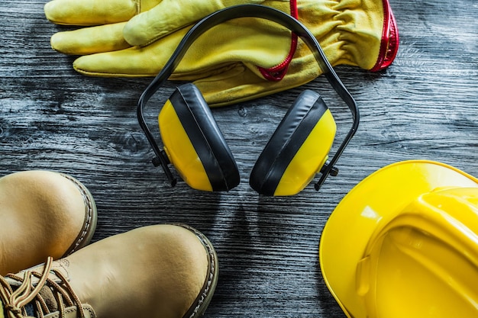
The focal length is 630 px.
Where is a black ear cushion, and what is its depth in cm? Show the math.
Pixel: (205, 137)
Edge pixels: (180, 86), (230, 188)
Apparent size = sqrt((230 - 180)^2 + (188 - 86)^2) = 114 px
Physical size ≈ 9.6 cm
Distance from the camera = focal length * physical size / apparent size = 630 * 9.6 / 114 = 53.1 cm
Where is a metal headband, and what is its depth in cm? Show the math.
Pixel: (250, 14)
Edge pixels: (161, 70), (340, 79)
Apparent size = sqrt((340 - 161)^2 + (79 - 70)^2) = 179 px
Physical size ≈ 15.9 cm
Distance from the camera = focal length * physical size / apparent size = 630 * 15.9 / 179 = 56.0 cm
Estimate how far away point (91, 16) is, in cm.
61.6
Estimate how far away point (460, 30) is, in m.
0.64
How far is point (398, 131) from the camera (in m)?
0.63
